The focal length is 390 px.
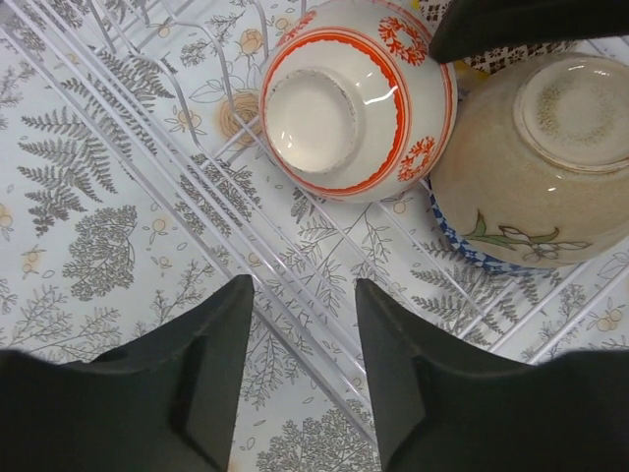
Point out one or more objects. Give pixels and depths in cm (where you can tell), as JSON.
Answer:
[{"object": "rack wires", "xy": [282, 271]}, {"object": "red bowl", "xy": [349, 98], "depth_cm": 17.3}]

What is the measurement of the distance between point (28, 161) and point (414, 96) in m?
0.27

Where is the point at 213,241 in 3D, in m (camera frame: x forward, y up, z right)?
(0.272, -0.001, -0.066)

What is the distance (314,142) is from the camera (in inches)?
7.27

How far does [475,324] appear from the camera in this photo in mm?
262

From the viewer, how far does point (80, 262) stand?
274 millimetres

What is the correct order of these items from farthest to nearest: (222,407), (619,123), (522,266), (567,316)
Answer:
(567,316)
(522,266)
(619,123)
(222,407)

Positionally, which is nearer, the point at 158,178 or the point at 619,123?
the point at 619,123

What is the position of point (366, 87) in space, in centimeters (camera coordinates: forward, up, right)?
(17.6, 7.0, 2.7)

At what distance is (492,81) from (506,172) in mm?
50

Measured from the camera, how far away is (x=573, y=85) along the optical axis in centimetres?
17.4

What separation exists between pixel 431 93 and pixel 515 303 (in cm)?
16.2

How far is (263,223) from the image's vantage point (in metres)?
0.27

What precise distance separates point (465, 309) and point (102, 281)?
0.26 meters

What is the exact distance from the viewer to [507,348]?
26.2 cm

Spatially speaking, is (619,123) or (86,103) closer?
(619,123)

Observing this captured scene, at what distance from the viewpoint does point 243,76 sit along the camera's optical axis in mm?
279

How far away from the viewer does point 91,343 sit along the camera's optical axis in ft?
0.89
